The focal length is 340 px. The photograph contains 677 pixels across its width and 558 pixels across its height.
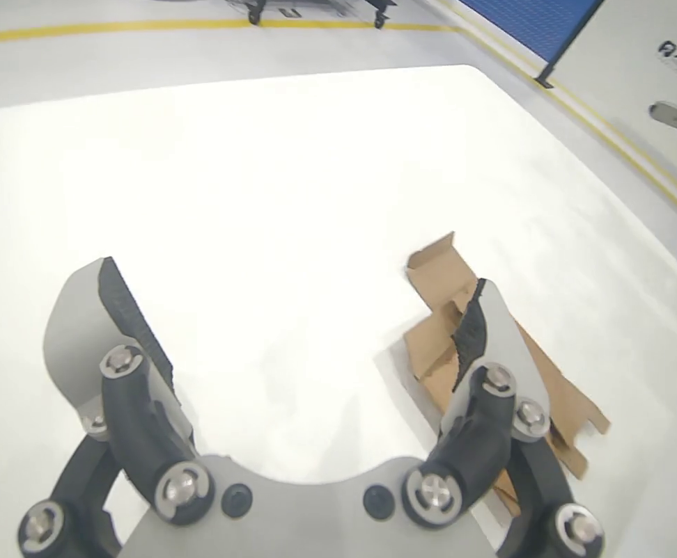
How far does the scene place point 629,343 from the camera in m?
0.399

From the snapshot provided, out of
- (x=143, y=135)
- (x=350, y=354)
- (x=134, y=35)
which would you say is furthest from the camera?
(x=134, y=35)

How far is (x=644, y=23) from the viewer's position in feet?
6.413

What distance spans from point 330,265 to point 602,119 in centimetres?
305.8

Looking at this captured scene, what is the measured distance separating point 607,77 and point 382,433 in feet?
10.186

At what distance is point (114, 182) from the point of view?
10.18 inches

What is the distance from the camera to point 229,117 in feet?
1.125

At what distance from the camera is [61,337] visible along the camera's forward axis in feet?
0.265

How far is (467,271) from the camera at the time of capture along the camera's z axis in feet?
1.170

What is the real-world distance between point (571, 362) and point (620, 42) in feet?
9.503

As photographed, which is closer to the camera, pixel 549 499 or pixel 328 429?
pixel 549 499

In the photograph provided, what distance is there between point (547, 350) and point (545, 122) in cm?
247.6

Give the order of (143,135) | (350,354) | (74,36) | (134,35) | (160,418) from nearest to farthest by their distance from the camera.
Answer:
(160,418) < (350,354) < (143,135) < (74,36) < (134,35)

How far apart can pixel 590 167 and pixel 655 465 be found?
2346 mm

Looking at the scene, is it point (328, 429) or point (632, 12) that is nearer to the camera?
point (328, 429)

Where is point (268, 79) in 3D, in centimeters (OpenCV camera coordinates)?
(-8.7, -25.1, 40.0)

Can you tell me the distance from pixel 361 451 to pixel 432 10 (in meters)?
3.624

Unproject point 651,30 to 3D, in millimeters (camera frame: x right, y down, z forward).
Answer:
(1953, -1532, 1949)

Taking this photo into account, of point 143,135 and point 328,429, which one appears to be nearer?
point 328,429

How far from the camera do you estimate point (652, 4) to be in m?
1.877

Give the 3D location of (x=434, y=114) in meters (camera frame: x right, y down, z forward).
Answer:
(0.146, -0.251, 0.505)

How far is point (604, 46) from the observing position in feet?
7.173

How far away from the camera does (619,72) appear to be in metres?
2.187
